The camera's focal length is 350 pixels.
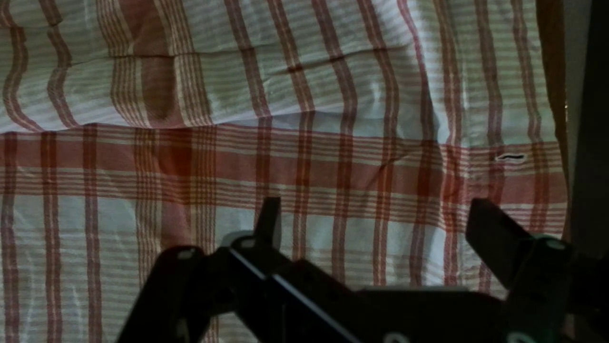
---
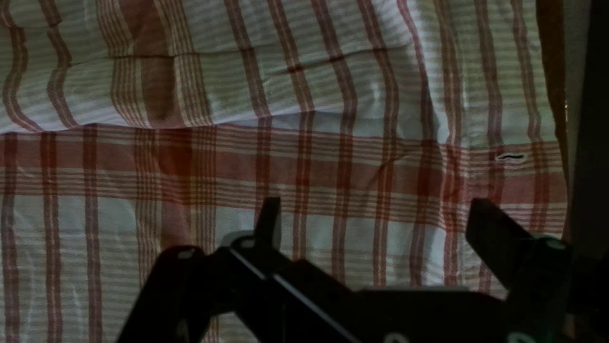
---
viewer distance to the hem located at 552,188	0.22 m.
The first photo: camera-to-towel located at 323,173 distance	0.24 m.
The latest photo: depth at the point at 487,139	0.22 m.
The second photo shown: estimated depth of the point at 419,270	0.24 m.
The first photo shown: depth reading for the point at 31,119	0.22 m.
